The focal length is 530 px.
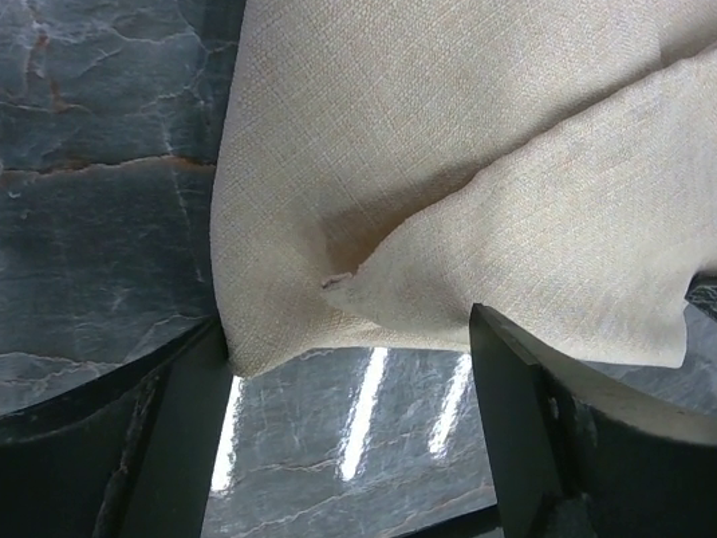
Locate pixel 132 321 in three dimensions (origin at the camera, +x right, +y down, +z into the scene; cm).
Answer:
(-6.0, 1.4, 13.9)

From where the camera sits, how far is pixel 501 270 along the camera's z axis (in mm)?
169

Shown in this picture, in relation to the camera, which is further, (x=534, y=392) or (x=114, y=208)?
(x=114, y=208)

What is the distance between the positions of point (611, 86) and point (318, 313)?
0.377 ft

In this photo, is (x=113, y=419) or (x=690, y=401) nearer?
(x=113, y=419)

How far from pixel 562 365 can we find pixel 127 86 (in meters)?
0.106

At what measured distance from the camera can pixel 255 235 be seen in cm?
13.5

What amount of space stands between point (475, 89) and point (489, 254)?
0.050 m

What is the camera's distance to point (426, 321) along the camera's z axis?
164 mm

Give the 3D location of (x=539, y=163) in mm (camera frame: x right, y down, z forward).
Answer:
(55, -33, 160)

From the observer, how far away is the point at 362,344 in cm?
16.5

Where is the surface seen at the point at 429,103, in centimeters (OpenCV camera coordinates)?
(1.9, -4.4, 14.0)

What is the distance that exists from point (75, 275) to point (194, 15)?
0.067m

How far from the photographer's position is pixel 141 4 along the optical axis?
0.345 feet

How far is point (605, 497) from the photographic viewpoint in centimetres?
6.9

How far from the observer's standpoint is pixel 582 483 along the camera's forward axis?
76 millimetres

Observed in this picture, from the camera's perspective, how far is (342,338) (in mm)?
158

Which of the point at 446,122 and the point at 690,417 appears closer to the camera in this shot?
the point at 690,417

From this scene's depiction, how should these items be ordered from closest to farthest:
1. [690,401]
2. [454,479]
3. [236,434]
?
[236,434] → [454,479] → [690,401]

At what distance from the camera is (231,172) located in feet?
0.415

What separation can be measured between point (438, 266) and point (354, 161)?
0.041 metres

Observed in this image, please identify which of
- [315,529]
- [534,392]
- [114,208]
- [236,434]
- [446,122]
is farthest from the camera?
[315,529]

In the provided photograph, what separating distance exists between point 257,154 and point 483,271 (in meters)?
0.080
